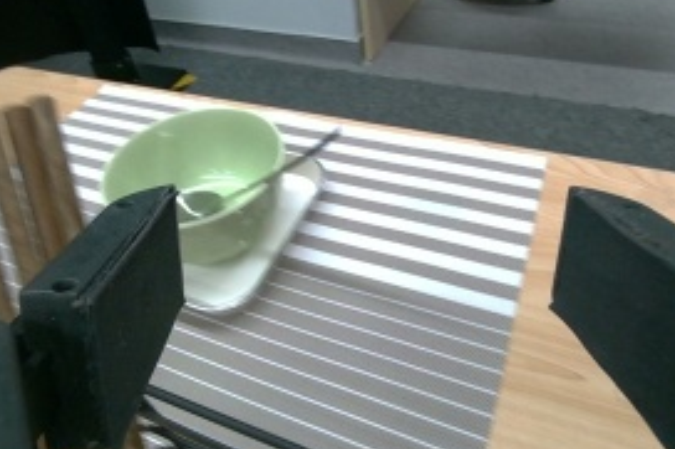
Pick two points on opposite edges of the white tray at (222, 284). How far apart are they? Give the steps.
Physical span: about 12.5 cm
Edges: (190, 306), (321, 188)
Apparent span = sqrt((321 - 190)^2 + (306 - 188)^2) = 176 px
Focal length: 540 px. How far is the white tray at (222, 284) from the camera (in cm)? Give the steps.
Distance = focal length * physical span / apparent span = 540 * 12.5 / 176 = 38.4 cm
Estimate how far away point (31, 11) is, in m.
1.669
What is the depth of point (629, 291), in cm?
7.9
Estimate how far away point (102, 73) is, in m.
1.671
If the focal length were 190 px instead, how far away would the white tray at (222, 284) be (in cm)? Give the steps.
Distance = focal length * physical span / apparent span = 190 * 12.5 / 176 = 13.5 cm
